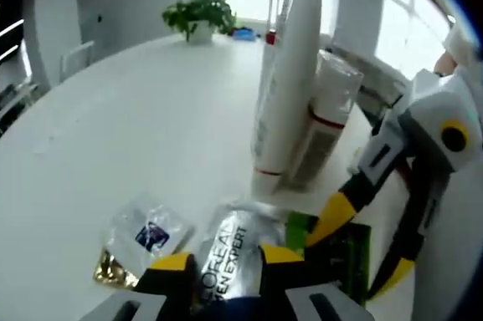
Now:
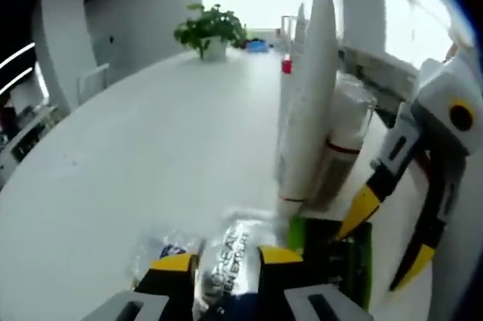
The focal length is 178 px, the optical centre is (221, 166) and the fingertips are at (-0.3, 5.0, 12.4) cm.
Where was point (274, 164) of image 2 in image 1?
[253, 137]
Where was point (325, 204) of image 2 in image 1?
[304, 183]
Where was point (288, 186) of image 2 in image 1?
[266, 158]
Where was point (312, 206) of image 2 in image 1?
[291, 185]
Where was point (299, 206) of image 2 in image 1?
[277, 180]
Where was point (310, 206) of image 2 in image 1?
[288, 185]
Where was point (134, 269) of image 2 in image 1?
[109, 239]
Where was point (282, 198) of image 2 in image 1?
[259, 171]
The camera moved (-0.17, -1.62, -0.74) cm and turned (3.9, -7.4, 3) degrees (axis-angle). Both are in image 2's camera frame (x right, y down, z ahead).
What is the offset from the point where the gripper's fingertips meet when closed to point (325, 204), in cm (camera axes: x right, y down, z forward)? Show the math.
Same point in image 1: (304, 183)
Lens distortion: too large to triangulate
Depth by eye: about 15.0 cm
Right of the camera: about 10.1 cm
Down from the camera: about 3.7 cm
From the fingertips = (right, down, depth) - fingertips = (10.1, 3.7, 15.0) - (-0.3, 5.0, 12.4) = (10.4, -1.3, 2.6) cm
Would the fingertips close on that exact spot? no
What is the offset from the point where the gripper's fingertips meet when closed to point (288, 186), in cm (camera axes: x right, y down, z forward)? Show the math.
Same point in image 1: (266, 158)
Lens distortion: too large to triangulate
Depth by eye: about 13.0 cm
Right of the camera: about 5.1 cm
Down from the camera: about 1.6 cm
From the fingertips = (right, down, depth) - fingertips = (5.1, 1.6, 13.0) - (-0.3, 5.0, 12.4) = (5.4, -3.4, 0.6) cm
Would the fingertips close on that exact spot? no
